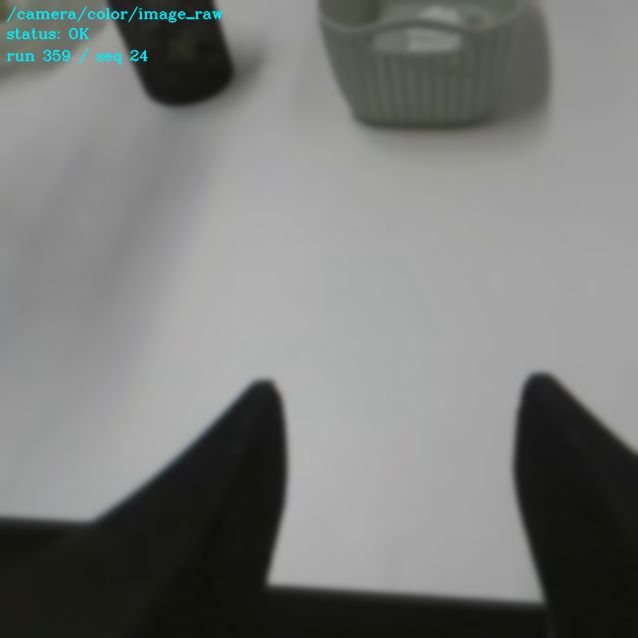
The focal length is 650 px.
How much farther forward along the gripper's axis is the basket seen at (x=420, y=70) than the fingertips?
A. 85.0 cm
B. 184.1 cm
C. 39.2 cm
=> C
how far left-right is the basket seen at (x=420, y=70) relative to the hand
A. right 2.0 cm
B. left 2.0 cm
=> A
